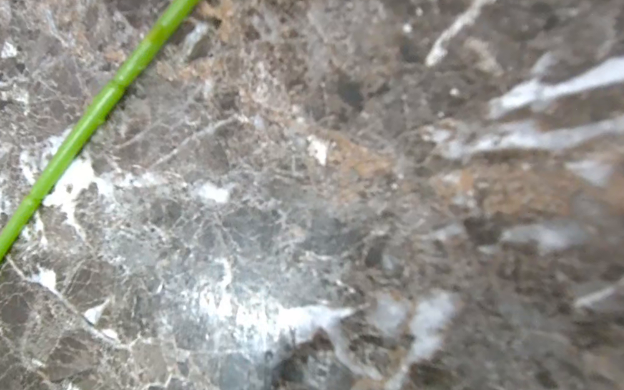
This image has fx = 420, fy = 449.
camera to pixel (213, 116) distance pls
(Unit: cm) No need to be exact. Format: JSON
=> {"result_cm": 12}
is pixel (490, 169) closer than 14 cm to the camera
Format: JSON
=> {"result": true}
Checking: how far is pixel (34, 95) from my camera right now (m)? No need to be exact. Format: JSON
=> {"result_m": 0.14}
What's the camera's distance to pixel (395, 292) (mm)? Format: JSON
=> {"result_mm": 104}
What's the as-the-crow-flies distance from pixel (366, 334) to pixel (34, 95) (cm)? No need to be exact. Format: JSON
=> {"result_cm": 13}
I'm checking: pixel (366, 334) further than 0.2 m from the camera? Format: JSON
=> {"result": false}
